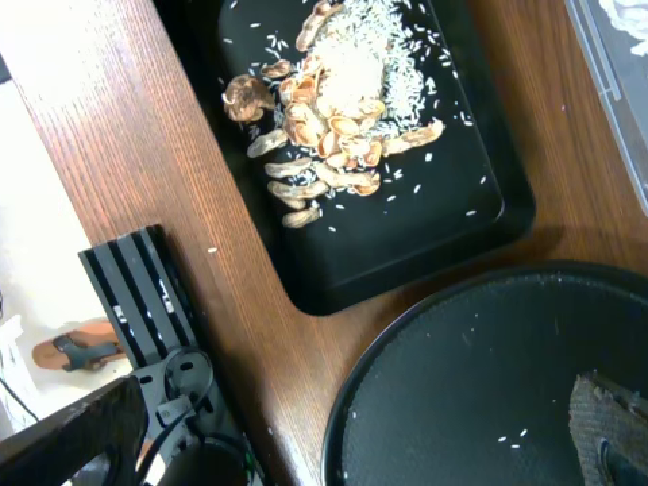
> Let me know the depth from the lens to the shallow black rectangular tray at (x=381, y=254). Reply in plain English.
In this image, the depth of the shallow black rectangular tray at (x=381, y=254) is roughly 0.349 meters.
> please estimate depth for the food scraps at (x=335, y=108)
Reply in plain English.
From where the picture was taken, the food scraps at (x=335, y=108) are about 0.327 meters away.
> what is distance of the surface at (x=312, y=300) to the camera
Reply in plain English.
The z-distance from the camera to the surface at (x=312, y=300) is 0.346 meters.
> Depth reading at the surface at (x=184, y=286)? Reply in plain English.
The surface at (x=184, y=286) lies at roughly 0.367 meters from the camera.
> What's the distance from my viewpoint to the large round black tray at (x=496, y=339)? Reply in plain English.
The depth at the large round black tray at (x=496, y=339) is 0.348 meters.
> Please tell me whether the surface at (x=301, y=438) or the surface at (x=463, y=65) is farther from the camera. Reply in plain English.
Of the surface at (x=301, y=438) and the surface at (x=463, y=65), the one sitting further away is the surface at (x=301, y=438).
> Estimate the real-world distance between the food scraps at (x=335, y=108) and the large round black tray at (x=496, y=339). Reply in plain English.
The food scraps at (x=335, y=108) and the large round black tray at (x=496, y=339) are 0.223 meters apart.
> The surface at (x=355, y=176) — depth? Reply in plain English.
The depth at the surface at (x=355, y=176) is 0.338 meters.
